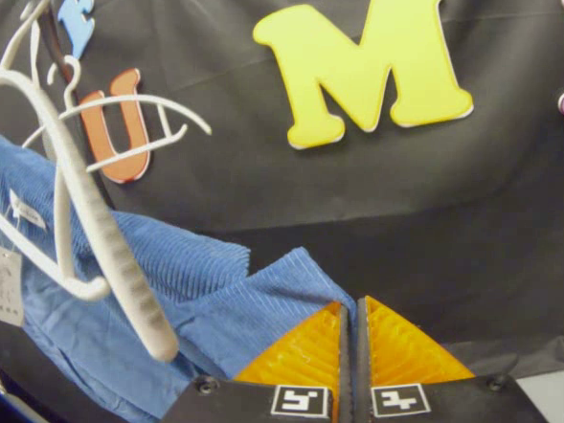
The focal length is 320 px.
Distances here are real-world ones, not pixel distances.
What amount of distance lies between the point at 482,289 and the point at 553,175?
35.0 cm

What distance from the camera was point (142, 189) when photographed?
75.1 cm

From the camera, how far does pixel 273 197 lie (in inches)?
24.58

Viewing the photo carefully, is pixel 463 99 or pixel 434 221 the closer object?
pixel 463 99

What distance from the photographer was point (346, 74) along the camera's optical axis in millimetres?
470

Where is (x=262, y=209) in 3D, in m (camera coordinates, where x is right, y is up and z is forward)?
(-0.041, 0.005, 0.644)

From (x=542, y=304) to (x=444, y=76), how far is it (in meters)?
0.73

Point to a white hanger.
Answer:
(95,233)

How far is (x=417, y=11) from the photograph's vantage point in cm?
37.2

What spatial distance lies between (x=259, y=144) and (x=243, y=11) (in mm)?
314

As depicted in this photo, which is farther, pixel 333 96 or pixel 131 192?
pixel 131 192

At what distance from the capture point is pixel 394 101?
0.46m

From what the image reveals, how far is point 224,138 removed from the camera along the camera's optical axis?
2.008 ft

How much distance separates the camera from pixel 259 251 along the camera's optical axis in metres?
0.69

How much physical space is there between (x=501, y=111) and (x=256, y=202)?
1.701 feet

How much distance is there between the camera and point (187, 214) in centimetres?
72.8

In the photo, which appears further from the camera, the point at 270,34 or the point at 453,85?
the point at 270,34

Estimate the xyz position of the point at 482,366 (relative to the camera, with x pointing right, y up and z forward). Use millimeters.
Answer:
(626, -632, 752)
